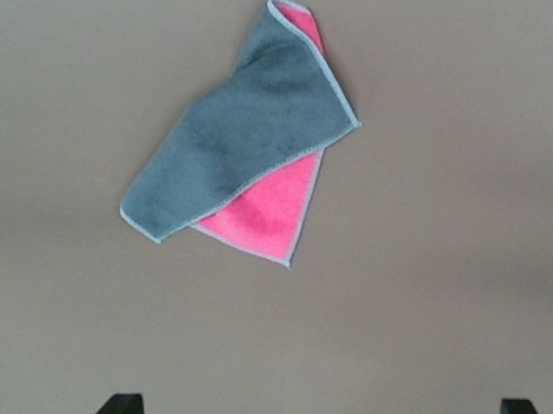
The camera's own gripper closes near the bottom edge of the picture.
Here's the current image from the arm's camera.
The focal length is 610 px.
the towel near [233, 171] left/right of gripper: Left
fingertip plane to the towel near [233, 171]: 40.5 cm
